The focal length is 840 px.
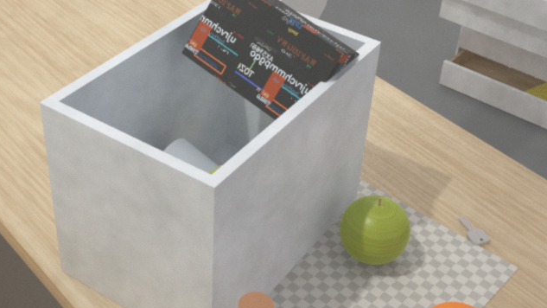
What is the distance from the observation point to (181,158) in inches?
36.11

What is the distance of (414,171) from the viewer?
108.6cm

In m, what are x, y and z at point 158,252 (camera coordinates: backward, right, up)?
(-0.792, -0.108, -0.092)

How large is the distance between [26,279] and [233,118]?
0.86 meters

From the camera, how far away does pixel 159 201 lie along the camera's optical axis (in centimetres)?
75.1

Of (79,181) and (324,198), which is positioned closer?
(79,181)

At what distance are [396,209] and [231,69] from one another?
0.775 feet

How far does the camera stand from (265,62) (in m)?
0.85

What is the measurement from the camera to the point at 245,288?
842 mm

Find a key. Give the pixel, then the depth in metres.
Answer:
(474,234), 0.991 metres

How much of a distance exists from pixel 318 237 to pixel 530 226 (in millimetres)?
261

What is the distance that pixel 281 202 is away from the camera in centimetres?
83.4

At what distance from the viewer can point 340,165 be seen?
943mm

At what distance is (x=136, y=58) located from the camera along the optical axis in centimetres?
86.0

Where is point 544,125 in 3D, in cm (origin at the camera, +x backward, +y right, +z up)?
(-225.7, 72.5, 7.5)

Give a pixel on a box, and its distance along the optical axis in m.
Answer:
(263,47), 0.851 m

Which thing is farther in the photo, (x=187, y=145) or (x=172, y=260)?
(x=187, y=145)

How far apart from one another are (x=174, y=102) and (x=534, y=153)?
1459 mm
